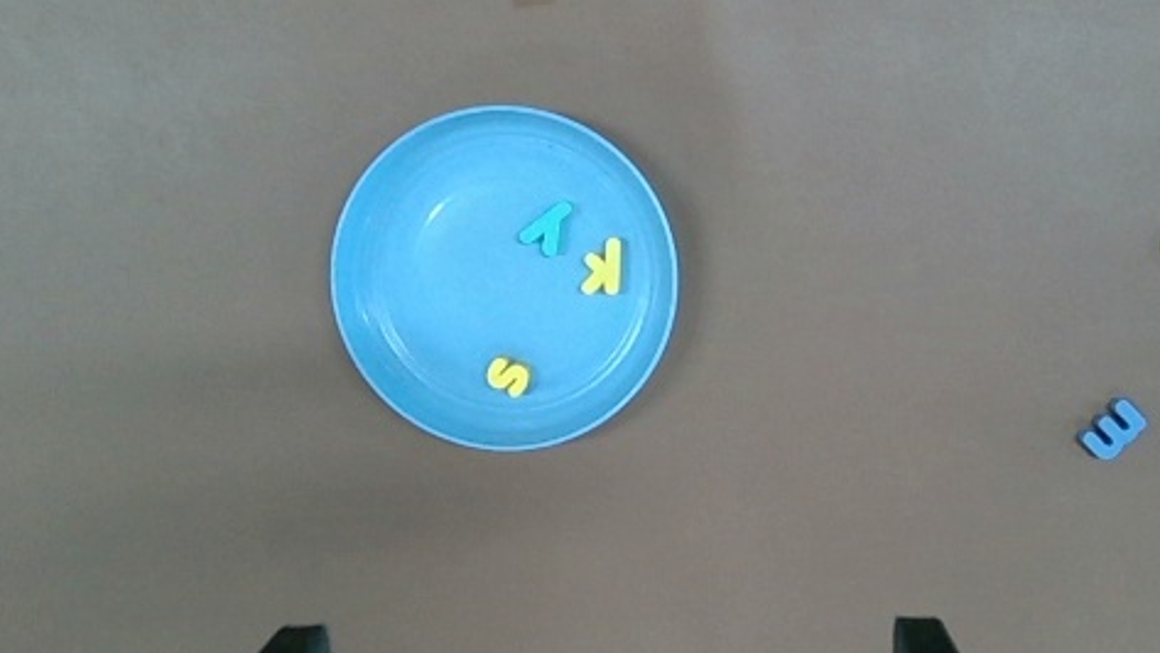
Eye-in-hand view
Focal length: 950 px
For a 0.095m opening, is the blue plate @ (476, 231) narrow enough? True or false? False.
Tell me the distance from the camera to the blue plate @ (476, 231). (in meters) Approximately 0.56m.
